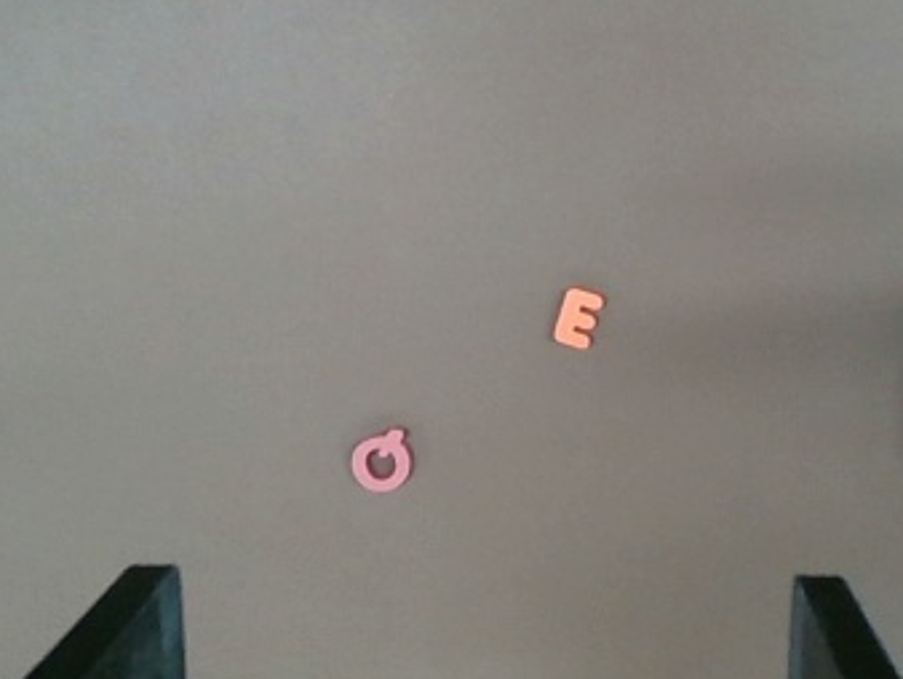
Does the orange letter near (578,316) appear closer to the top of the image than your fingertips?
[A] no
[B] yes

B

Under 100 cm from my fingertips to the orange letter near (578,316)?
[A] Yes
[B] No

A

